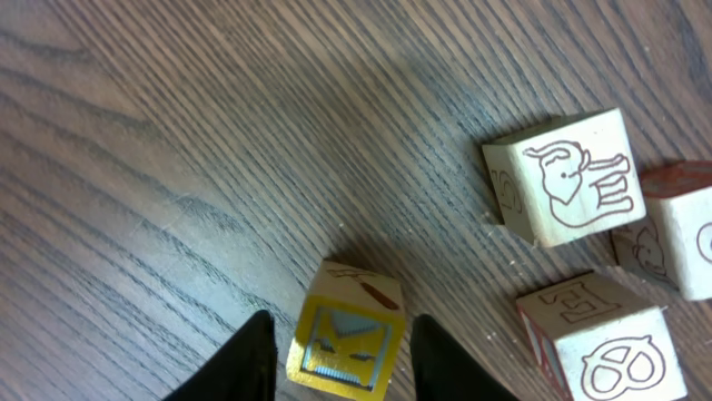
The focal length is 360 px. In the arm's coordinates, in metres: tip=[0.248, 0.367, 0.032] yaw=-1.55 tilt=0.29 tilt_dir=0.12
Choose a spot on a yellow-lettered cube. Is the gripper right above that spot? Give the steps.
Yellow-lettered cube: pixel (352, 318)
Spot straight below the gripper: (352, 318)
Gap right in the picture ~ 0.000 m
Gap up in the picture ~ 0.001 m
Picture right, in the arm's axes = (cos(yaw), sin(yaw)) = (cos(-1.55), sin(-1.55)) = (0.021, -1.000)
Picture up, in the arm's axes = (-sin(yaw), cos(yaw)) = (1.000, 0.021)
Move = gap right * picture right + gap up * picture up = 0.000 * (0.021, -1.000) + 0.001 * (1.000, 0.021) = (0.001, 0.000) m
New position = tip + move = (0.248, 0.367) + (0.001, 0.000) = (0.249, 0.367) m
Length of the move = sqrt(0.001**2 + 0.000**2) = 0.001 m
Lined up (within 0.02 m)? 0.001 < 0.02, so yes
